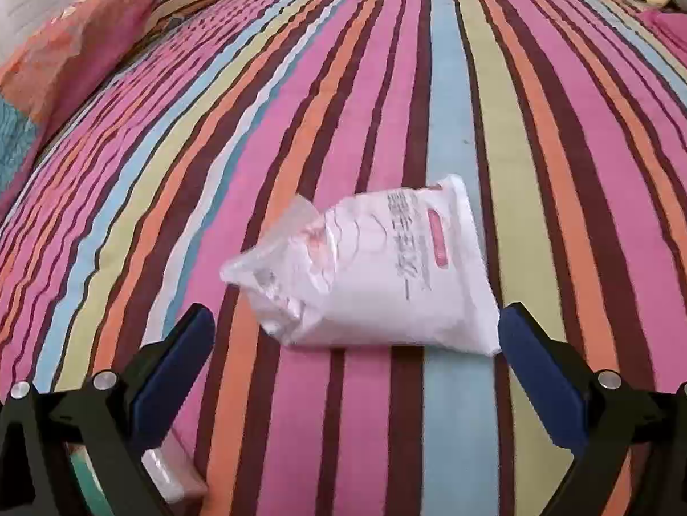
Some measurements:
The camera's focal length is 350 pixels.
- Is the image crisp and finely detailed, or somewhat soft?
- Somewhat soft
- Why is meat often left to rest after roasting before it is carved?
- Resting helps the meat hold on to its juices when it is cut.
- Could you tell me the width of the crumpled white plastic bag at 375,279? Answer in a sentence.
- The real-world width of the crumpled white plastic bag at 375,279 is close to 6.4 centimeters.
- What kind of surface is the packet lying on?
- A multicolored striped fabric
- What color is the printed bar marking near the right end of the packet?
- Red or pinkish-red
